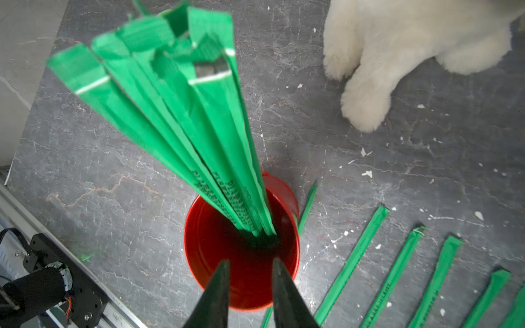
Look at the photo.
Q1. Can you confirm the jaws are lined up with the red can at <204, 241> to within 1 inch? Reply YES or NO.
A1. NO

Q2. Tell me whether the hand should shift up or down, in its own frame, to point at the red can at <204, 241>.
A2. down

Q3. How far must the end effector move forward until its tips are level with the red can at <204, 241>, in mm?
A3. 60 millimetres

